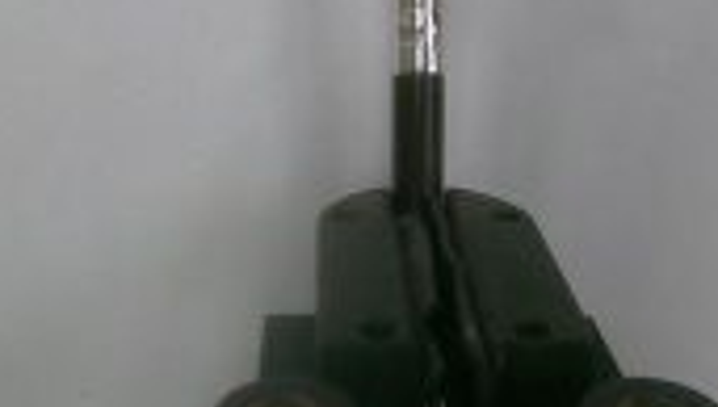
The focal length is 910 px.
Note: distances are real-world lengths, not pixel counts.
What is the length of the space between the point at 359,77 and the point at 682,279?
0.166 ft

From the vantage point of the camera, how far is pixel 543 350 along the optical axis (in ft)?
0.24

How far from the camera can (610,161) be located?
12.2 centimetres

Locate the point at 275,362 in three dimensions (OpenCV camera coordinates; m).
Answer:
(-0.008, 0.014, 0.082)

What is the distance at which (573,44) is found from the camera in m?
0.12

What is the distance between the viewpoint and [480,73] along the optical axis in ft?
0.39

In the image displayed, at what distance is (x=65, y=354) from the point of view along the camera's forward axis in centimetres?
11.1

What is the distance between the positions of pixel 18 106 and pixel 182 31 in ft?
0.07

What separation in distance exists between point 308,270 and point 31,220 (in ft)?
0.12

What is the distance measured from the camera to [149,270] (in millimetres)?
113

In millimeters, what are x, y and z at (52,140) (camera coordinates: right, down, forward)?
(-38, -8, 112)

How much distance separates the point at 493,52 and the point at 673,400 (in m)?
0.06

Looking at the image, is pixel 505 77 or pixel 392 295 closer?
pixel 392 295

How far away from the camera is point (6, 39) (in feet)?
0.37

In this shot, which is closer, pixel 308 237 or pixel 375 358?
pixel 375 358

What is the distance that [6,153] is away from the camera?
0.11 meters

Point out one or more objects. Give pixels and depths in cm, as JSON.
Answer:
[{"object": "brow comb-and-brush", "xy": [413, 23], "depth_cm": 9.1}]
